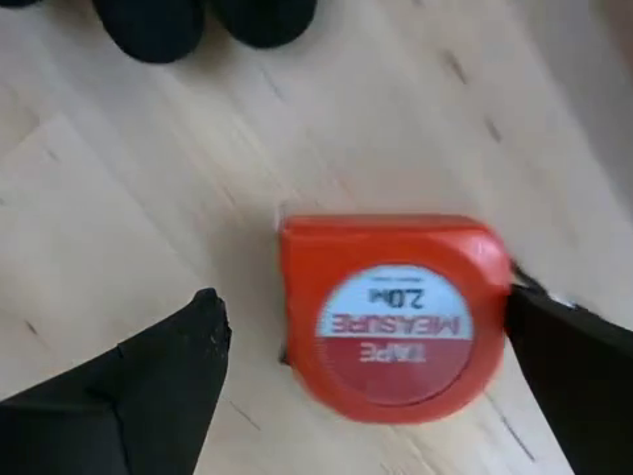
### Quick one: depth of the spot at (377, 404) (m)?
The depth is 0.117 metres.

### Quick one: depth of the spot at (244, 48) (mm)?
The depth is 118 millimetres.

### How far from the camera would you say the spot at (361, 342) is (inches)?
4.5 inches.

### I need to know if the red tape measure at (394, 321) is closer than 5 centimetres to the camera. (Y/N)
N

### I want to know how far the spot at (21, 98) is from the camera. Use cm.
About 12.8 centimetres from the camera.

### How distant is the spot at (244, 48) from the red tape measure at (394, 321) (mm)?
Around 84 millimetres.

